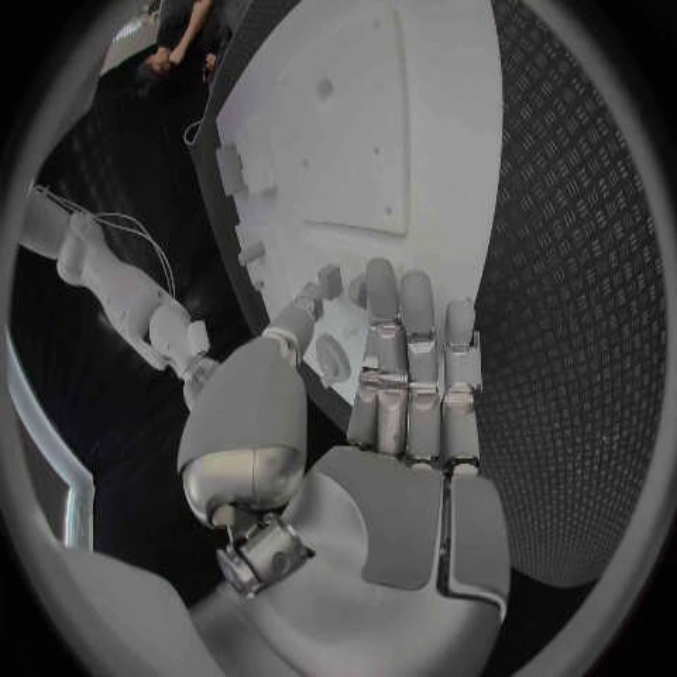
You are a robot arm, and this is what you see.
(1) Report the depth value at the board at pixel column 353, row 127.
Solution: 9.0 centimeters
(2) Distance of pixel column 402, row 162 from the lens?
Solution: 8.5 centimeters
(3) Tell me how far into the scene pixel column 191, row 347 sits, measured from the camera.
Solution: 28.1 centimeters
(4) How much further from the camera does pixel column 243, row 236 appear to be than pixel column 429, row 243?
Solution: 17.9 centimeters
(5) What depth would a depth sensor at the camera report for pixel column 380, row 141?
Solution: 8.6 centimeters
